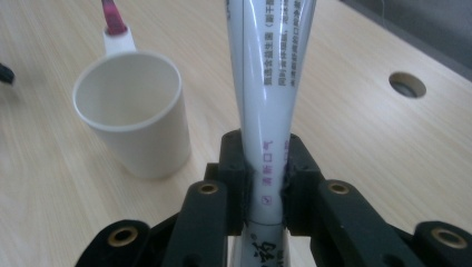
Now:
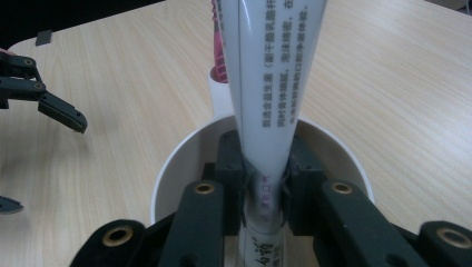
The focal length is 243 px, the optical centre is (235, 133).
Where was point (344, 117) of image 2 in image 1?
[225, 72]
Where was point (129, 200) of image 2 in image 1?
[58, 135]
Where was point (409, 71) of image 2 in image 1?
hidden
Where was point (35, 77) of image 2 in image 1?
moved
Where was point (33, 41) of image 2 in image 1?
out of view
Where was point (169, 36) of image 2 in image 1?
[88, 1]
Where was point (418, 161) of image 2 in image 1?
hidden
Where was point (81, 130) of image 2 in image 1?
[9, 84]
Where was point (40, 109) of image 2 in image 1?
moved
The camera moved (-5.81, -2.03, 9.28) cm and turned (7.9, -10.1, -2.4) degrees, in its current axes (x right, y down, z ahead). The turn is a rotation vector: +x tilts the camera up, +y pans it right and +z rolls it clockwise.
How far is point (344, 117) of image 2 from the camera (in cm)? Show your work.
Same point in image 1: (225, 72)
Lens distortion: small
Corrected for the turn = (225, 72) rotated by (-7.9, 10.1, 2.4) degrees = (270, 107)
Shift in x = 270 − 344 = -74 px
Pixels from centre = 270 − 235 = 35 px
Depth = (focal length × move right − pixels from centre × move ahead) / shift = (243 × (-5.81) − 35 × 9.28) / (-74) = (-1411.83 − 324.8) / (-74) = -1736.63 / (-74) = 23.5 cm
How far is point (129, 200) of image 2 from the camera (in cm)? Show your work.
Same point in image 1: (58, 135)
Lens distortion: small
Corrected for the turn = (58, 135) rotated by (-7.9, 10.1, 2.4) degrees = (115, 161)
Shift in y = 161 − 200 = -39 px
Pixels from centre = 161 − 133 = 28 px
Depth = (focal length × move down − pixels from centre × move ahead) / shift = (243 × (-2.03) − 28 × 9.28) / (-39) = (-493.29 − 259.84) / (-39) = -753.13 / (-39) = 19.3 cm
